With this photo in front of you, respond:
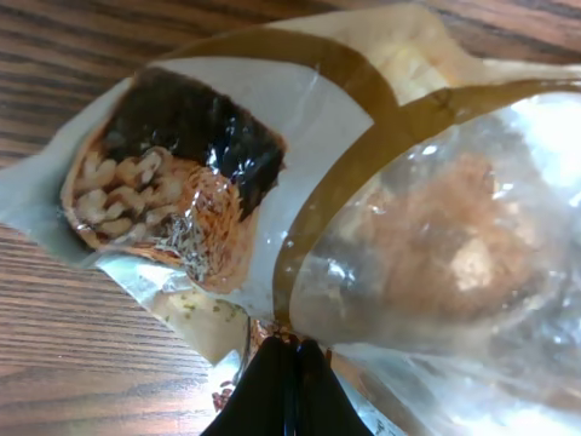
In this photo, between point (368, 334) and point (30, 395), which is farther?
point (30, 395)

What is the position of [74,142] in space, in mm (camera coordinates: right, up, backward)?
(-40, 14, -72)

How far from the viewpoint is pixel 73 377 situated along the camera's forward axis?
12.2cm

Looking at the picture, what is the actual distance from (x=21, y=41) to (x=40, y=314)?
7.1cm

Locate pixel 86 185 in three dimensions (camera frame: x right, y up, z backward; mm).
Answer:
(-38, 6, -73)

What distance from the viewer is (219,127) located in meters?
0.070

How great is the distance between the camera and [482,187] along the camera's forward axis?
80 mm

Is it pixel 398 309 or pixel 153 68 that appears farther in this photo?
pixel 398 309

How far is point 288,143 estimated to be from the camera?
0.072 meters

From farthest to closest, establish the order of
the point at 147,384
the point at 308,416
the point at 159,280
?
the point at 147,384 → the point at 159,280 → the point at 308,416

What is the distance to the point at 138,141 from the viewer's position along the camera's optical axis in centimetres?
7.0

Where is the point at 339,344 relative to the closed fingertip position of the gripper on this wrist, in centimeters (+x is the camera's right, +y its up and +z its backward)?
(1.3, 0.2, -0.4)

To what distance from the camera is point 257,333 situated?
95 millimetres

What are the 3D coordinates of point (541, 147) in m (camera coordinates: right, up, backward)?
(0.048, 0.014, -0.075)

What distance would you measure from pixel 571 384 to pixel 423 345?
51 mm

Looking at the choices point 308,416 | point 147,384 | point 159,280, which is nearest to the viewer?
point 308,416

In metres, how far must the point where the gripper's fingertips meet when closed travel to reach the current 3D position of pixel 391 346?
0.028

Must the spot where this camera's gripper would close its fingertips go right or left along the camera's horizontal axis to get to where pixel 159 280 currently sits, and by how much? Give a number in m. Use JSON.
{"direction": "left", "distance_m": 0.029}

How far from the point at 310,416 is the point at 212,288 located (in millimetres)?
36

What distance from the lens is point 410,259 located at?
0.088m

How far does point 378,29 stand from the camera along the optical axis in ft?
0.209

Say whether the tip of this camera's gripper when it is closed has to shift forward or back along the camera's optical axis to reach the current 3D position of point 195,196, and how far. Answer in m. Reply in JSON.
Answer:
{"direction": "back", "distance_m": 0.020}

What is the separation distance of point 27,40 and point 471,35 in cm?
7.4

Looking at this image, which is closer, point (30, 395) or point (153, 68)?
point (153, 68)

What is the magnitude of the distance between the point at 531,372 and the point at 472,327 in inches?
1.13

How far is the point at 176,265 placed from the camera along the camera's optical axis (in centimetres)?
8.3

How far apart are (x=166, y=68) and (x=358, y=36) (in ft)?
0.107
